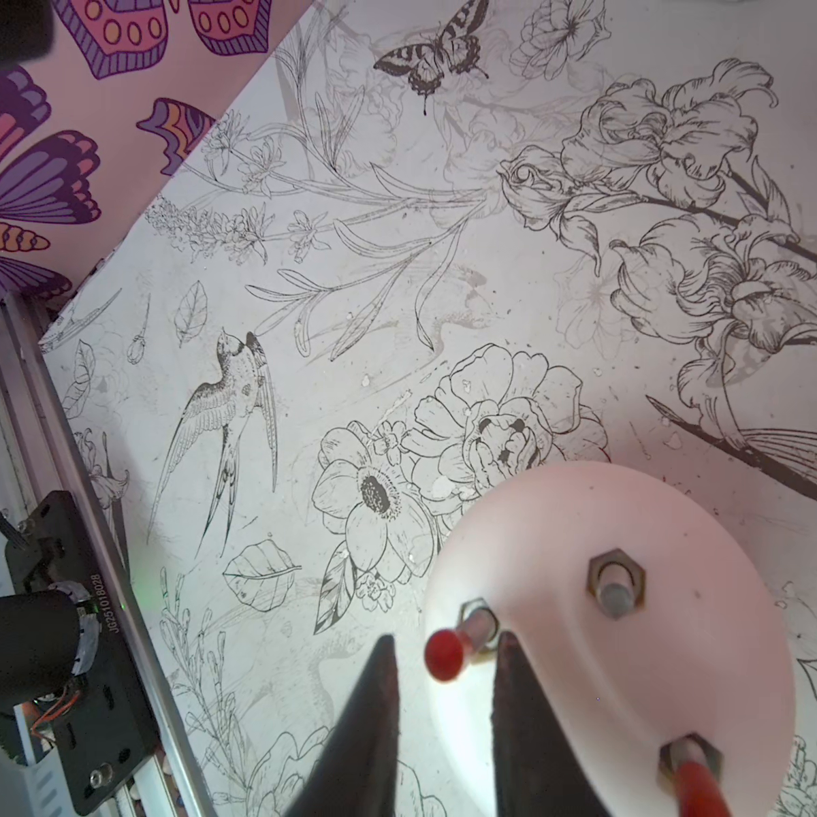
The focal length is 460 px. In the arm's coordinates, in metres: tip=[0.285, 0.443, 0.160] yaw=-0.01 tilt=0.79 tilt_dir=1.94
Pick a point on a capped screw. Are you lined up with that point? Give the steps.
Capped screw: pixel (477, 625)
Spot straight below the gripper: (459, 651)
Gap right in the picture ≈ -0.001 m
Gap up in the picture ≈ 0.002 m
Picture right, in the arm's axes = (cos(yaw), sin(yaw)) = (cos(-0.01), sin(-0.01)) = (1.000, -0.010)
Picture up, in the arm's axes = (-sin(yaw), cos(yaw)) = (0.010, 1.000)
Move = gap right * picture right + gap up * picture up = -0.001 * (1.000, -0.010) + 0.002 * (0.010, 1.000) = (-0.001, 0.002) m
New position = tip + move = (0.285, 0.443) + (-0.001, 0.002) = (0.284, 0.445) m
Distance to move = sqrt((-0.001)^2 + 0.002^2) = 0.002 m
Lined up (within 0.02 m)? 0.002 < 0.02, so yes
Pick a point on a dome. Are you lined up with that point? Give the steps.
Dome: pixel (614, 678)
Spot straight below the gripper: (459, 651)
Gap right in the picture ≈ 0.032 m
Gap up in the picture ≈ -0.007 m
Picture right, in the arm's axes = (cos(yaw), sin(yaw)) = (cos(-0.01), sin(-0.01)) = (1.000, -0.010)
Picture up, in the arm's axes = (-sin(yaw), cos(yaw)) = (0.010, 1.000)
Move = gap right * picture right + gap up * picture up = 0.032 * (1.000, -0.010) + (-0.007) * (0.010, 1.000) = (0.032, -0.007) m
New position = tip + move = (0.285, 0.443) + (0.032, -0.007) = (0.317, 0.436) m
Distance to move = sqrt(0.032^2 + (-0.007)^2) = 0.033 m
Lined up (within 0.02 m)? 0.033 >= 0.02, so no
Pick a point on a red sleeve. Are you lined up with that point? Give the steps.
Red sleeve: pixel (696, 782)
Spot straight below the gripper: (459, 651)
Gap right in the picture ≈ 0.047 m
Gap up in the picture ≈ -0.023 m
Picture right, in the arm's axes = (cos(yaw), sin(yaw)) = (cos(-0.01), sin(-0.01)) = (1.000, -0.010)
Picture up, in the arm's axes = (-sin(yaw), cos(yaw)) = (0.010, 1.000)
Move = gap right * picture right + gap up * picture up = 0.047 * (1.000, -0.010) + (-0.023) * (0.010, 1.000) = (0.047, -0.023) m
New position = tip + move = (0.285, 0.443) + (0.047, -0.023) = (0.332, 0.420) m
Distance to move = sqrt(0.047^2 + (-0.023)^2) = 0.052 m
Lined up (within 0.02 m)? 0.052 >= 0.02, so no
